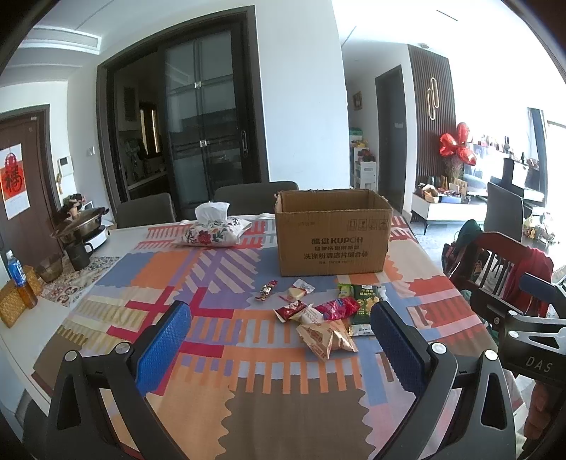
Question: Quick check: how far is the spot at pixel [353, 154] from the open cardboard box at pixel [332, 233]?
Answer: ~3.83 metres

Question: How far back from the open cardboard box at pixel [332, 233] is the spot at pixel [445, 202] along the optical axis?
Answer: ~1.46 metres

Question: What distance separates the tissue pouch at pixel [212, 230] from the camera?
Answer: ~0.60 metres

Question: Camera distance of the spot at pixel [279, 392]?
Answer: ~0.23 metres

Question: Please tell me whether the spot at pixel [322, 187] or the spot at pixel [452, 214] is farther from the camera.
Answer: The spot at pixel [452, 214]

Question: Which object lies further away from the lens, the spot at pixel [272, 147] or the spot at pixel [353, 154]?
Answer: The spot at pixel [353, 154]

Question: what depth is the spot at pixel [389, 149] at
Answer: ~2.95 metres

